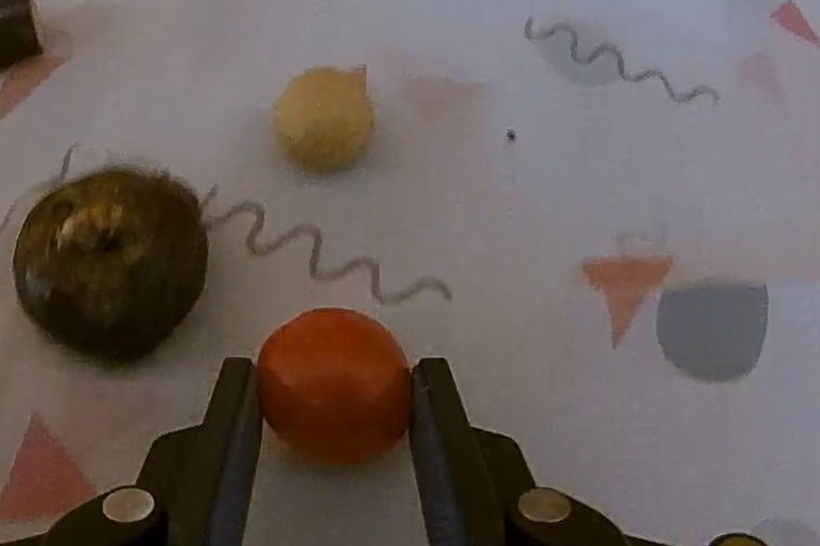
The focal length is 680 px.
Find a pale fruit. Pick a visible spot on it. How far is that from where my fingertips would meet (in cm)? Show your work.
Where the fingertips would meet: pixel (339, 383), depth ≈ 12.9 cm
Pale fruit: pixel (324, 119), depth ≈ 16.6 cm
Forward = object depth - fingertip depth = 16.6 - 12.9 = 3.7 cm
Right of the fingertips ≈ -0.3 cm
Down from the fingertips ≈ -5.6 cm
Distance = √(forward² + right² + down²) = √(3.7² + (-0.3)² + (-5.6)²) = 6.7 cm
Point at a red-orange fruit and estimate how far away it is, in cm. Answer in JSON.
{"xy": [335, 387], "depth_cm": 11.2}
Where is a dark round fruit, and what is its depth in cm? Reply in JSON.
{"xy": [110, 263], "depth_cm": 13.2}
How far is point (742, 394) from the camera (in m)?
0.127
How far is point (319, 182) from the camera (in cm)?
17.5
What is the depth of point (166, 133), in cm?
18.8
